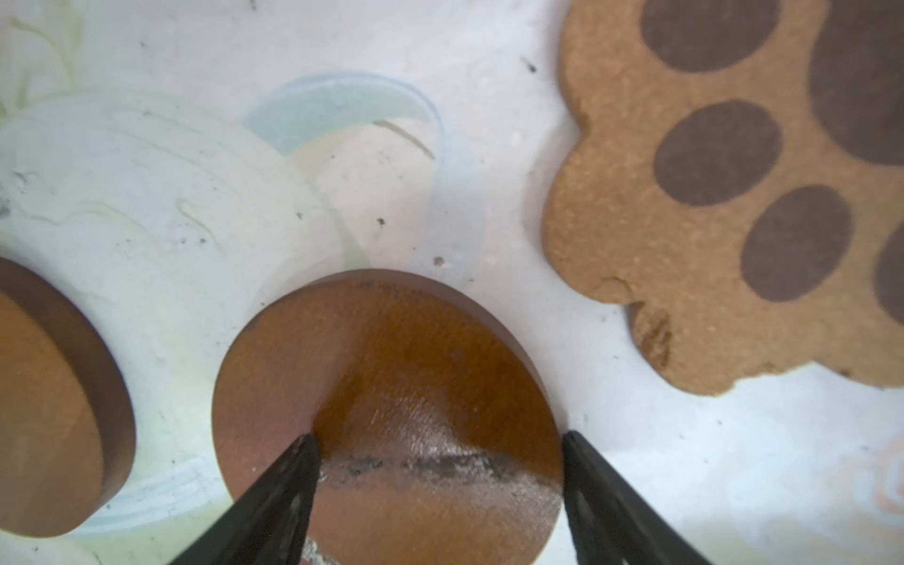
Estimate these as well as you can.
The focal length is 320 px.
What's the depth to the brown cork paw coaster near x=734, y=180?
In this image, the depth of the brown cork paw coaster near x=734, y=180 is roughly 0.070 meters.
